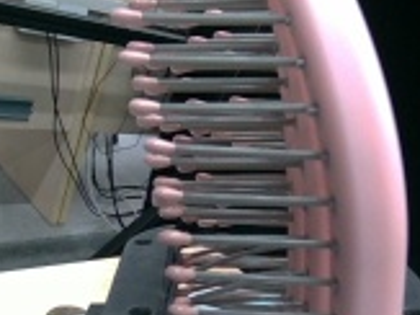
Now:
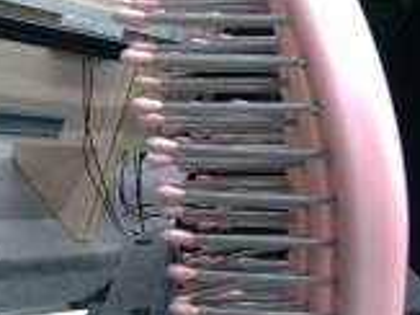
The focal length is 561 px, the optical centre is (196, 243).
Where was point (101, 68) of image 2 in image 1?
[67, 49]
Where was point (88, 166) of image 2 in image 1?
[60, 149]
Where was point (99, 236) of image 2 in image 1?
[73, 218]
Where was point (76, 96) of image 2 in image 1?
[43, 78]
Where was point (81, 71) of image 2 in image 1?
[47, 52]
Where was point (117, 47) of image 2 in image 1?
[81, 25]
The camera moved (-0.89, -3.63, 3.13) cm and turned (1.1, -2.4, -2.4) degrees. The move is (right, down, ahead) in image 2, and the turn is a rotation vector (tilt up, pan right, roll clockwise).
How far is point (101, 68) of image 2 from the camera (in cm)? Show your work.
Match in image 1: (67, 49)
Lens distortion: small
Without the rotation = (67, 49) rotated by (-1.1, 2.4, 2.4) degrees = (100, 58)
Parallax in y = 58 − 68 = -10 px
Pixels from centre = 58 − 243 = -185 px
Depth = (focal length × move down − pixels from centre × move ahead) ÷ parallax = (561 × (-3.63) − (-185) × 3.13) ÷ (-10) = (-2036.43 − (-579.05)) ÷ (-10) = -1457.38 ÷ (-10) = 145.7 cm
